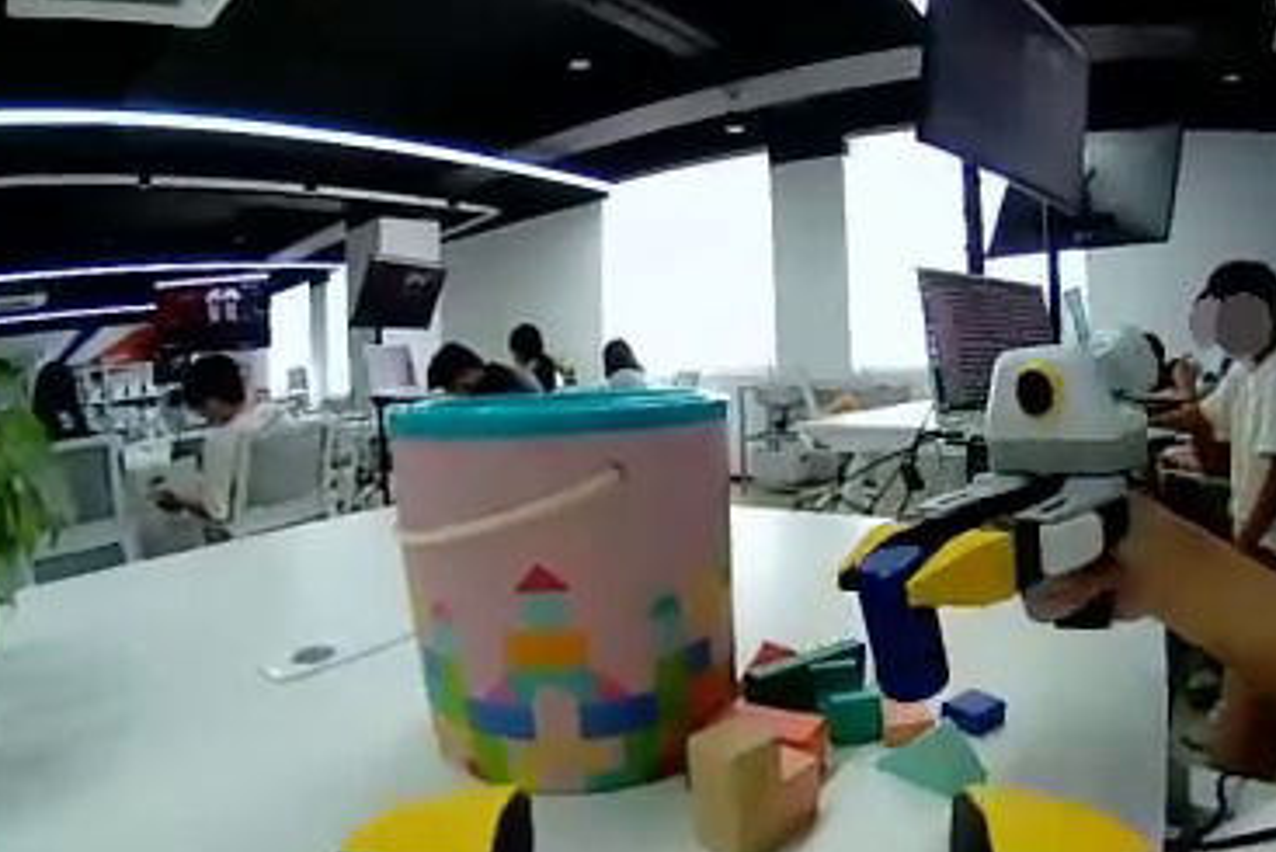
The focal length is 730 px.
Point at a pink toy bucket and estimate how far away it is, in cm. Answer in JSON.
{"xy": [561, 519], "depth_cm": 33.5}
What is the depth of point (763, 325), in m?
5.23
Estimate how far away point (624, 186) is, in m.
5.67
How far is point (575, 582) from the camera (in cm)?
34.2
